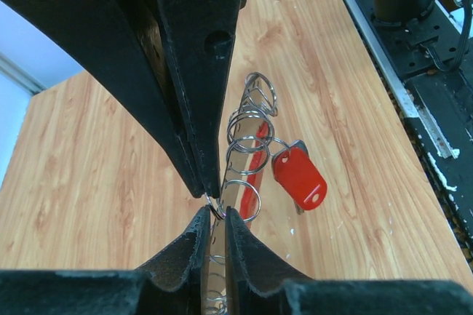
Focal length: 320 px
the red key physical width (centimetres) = 2.2
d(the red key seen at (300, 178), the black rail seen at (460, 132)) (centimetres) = 23.1
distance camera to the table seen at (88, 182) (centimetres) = 52.0
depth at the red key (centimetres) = 18.0
